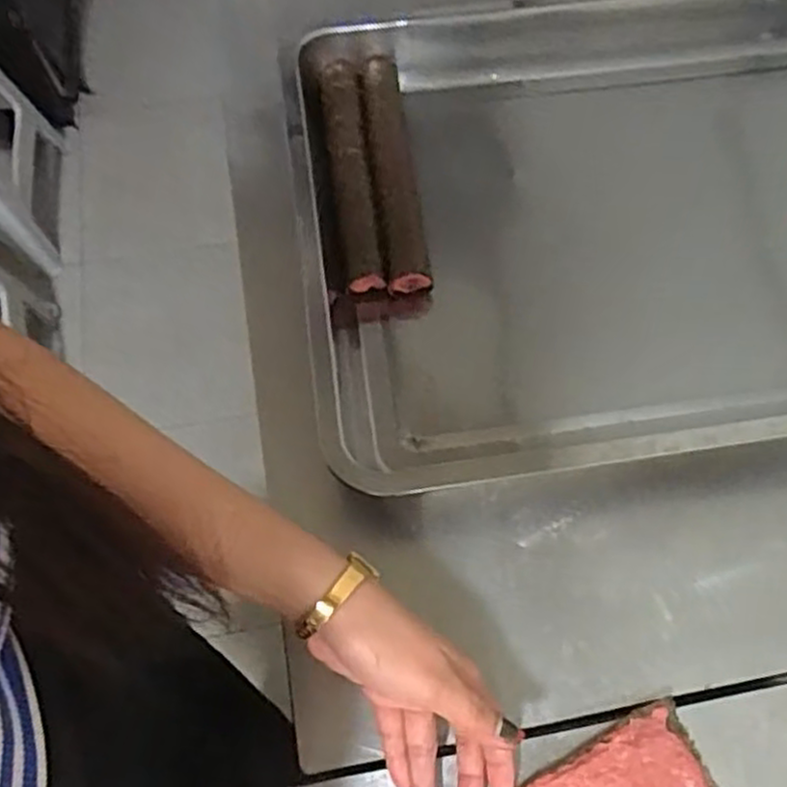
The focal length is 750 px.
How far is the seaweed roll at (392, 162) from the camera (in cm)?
54.8
